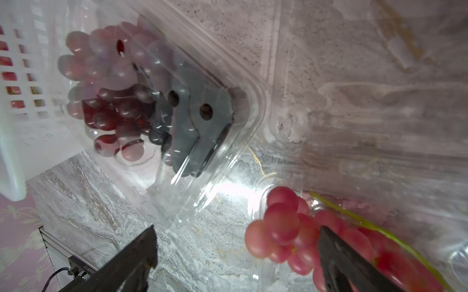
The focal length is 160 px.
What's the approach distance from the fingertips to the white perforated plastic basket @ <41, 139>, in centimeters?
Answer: 7.6 centimeters
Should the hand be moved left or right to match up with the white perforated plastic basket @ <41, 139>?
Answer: Left
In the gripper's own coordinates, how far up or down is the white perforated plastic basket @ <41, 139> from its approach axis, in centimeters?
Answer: Up 2.2 centimeters
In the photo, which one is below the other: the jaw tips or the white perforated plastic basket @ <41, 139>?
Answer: The jaw tips
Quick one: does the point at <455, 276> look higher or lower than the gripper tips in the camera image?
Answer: Lower
